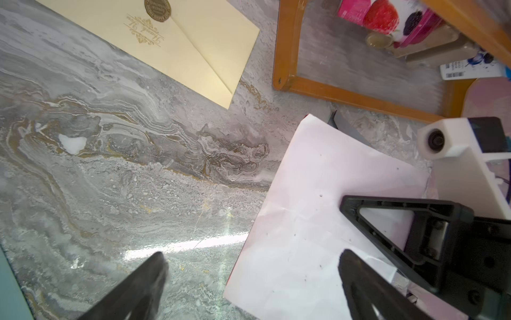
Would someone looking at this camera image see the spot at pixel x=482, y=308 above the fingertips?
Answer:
No
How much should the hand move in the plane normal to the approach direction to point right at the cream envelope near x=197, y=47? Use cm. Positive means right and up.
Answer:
[-6.5, 10.1]
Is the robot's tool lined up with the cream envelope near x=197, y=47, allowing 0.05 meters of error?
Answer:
No
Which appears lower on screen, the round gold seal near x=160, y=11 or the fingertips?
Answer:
The fingertips
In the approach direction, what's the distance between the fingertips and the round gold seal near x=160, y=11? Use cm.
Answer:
17.2
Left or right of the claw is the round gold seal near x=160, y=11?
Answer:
left
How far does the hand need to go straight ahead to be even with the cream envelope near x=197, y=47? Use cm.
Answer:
17.8
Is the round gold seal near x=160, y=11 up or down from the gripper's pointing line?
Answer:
up
